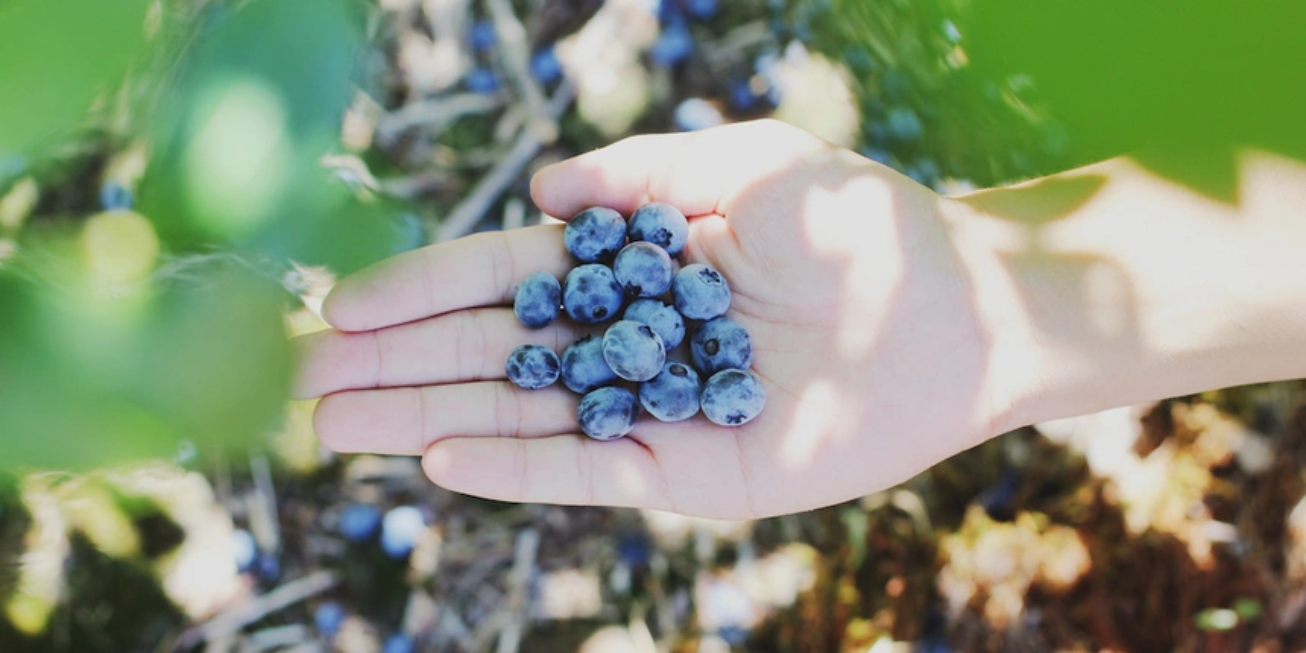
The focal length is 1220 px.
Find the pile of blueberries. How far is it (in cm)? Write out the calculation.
Location: (637, 327)
Edge pixels: (564, 242), (746, 421)
Apparent size = sqrt((746 - 564)^2 + (421 - 242)^2) = 255 px
Real size ≈ 7.1 cm
Distance = focal length * real size / apparent size = 1220 * 7.1 / 255 = 34.0 cm
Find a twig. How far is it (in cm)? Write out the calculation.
Location: (500, 173)
Edge pixels: (442, 240), (573, 90)
Apparent size = sqrt((573 - 442)^2 + (240 - 90)^2) = 199 px
Real size ≈ 7.5 cm
Distance = focal length * real size / apparent size = 1220 * 7.5 / 199 = 46.0 cm
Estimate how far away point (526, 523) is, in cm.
43.6
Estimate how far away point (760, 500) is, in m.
0.337
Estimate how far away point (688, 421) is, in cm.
34.1
